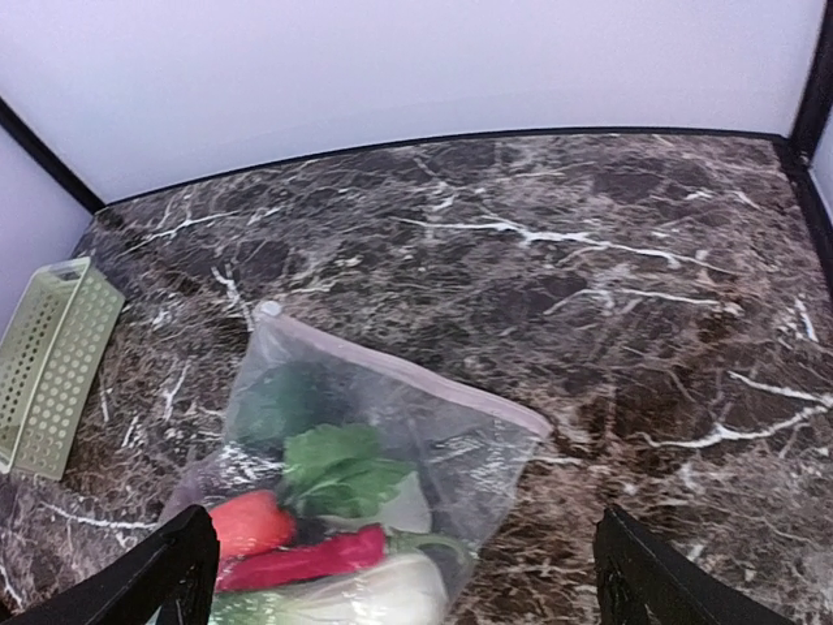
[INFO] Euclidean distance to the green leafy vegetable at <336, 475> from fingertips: 169 millimeters
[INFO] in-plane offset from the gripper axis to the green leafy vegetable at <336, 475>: left by 41 millimeters, down by 109 millimeters
